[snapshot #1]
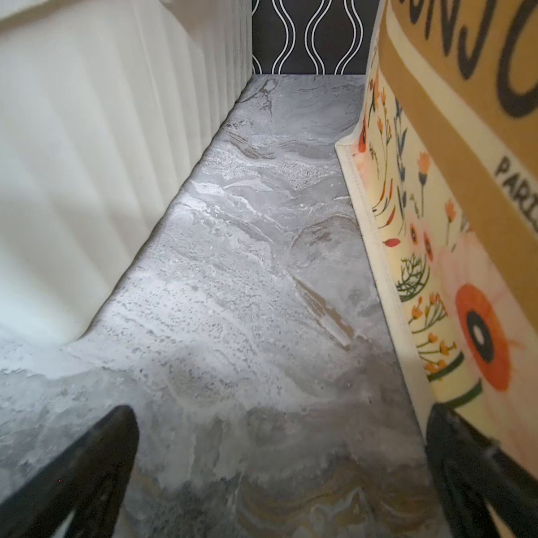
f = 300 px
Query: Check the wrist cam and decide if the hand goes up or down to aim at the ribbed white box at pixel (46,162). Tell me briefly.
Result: It has to go up to point at the ribbed white box at pixel (46,162).
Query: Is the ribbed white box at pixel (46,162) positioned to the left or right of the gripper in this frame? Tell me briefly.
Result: From what I can see, left.
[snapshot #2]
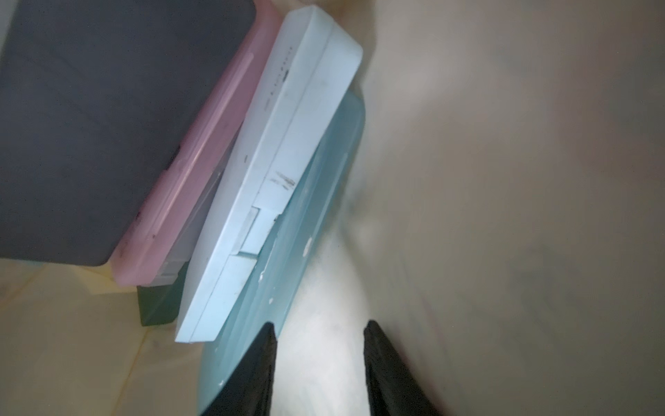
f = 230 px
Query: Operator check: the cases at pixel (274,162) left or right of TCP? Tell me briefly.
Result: The answer is left.
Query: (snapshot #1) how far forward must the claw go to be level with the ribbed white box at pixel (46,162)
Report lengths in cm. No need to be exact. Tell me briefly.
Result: The ribbed white box at pixel (46,162): 5 centimetres.
